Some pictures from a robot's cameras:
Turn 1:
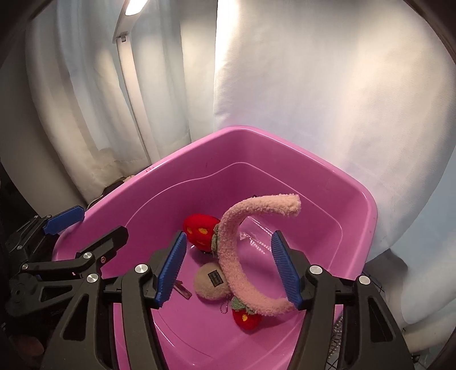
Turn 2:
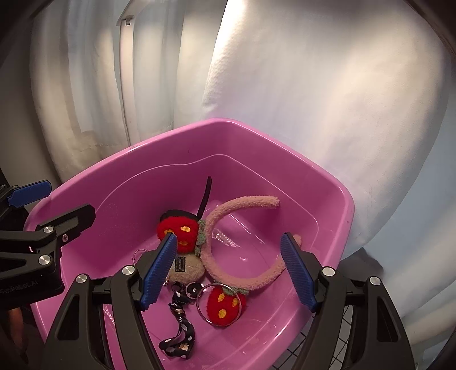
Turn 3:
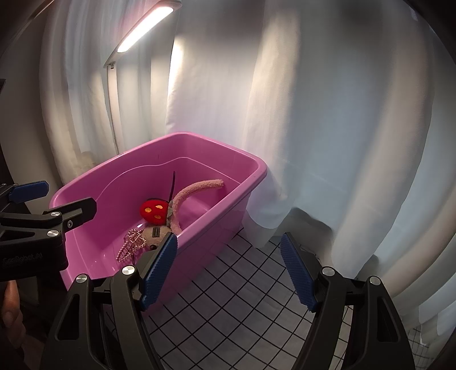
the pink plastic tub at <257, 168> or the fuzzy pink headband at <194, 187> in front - the pink plastic tub
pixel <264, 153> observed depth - 29 cm
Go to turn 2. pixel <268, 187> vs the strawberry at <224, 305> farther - pixel <268, 187>
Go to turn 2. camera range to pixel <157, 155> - 22 cm
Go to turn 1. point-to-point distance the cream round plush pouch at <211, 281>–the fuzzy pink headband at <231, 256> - 6 cm
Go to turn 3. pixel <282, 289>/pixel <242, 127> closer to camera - pixel <282, 289>
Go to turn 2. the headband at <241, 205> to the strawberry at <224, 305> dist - 15 cm
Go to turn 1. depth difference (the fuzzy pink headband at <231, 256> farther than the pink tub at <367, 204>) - 7 cm
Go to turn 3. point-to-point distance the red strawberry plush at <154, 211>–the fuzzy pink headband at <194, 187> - 10 cm
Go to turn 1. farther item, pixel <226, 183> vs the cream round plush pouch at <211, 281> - pixel <226, 183>
